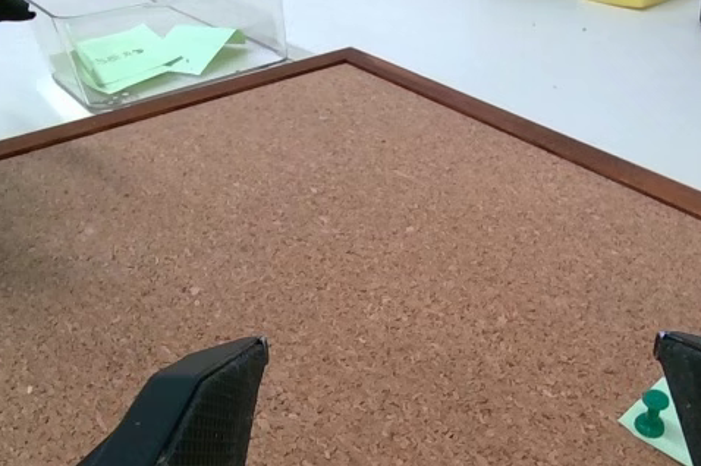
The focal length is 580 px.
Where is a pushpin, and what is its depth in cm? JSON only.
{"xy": [648, 422], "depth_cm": 16.1}
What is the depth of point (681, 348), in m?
0.092
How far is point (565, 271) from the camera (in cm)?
21.7
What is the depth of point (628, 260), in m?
0.224
